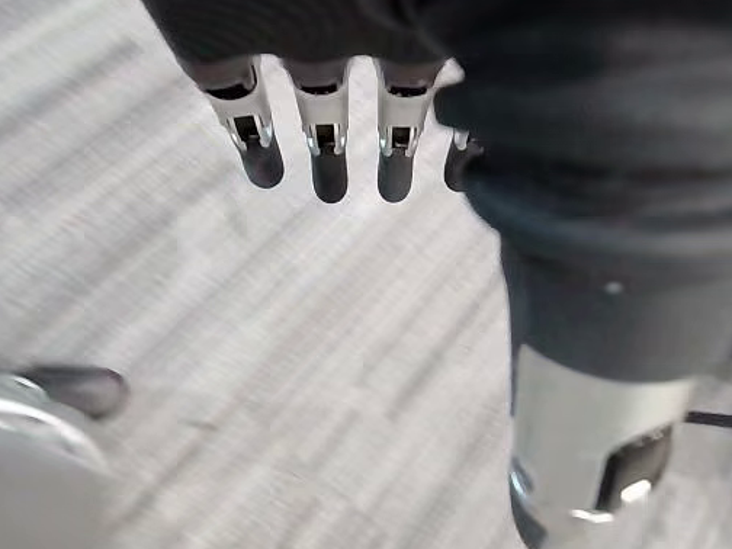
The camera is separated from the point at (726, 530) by 80 centimetres.
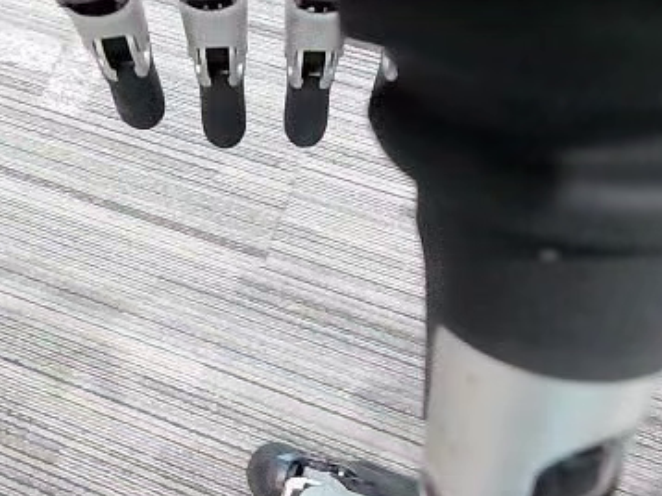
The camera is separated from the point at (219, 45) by 16 centimetres.
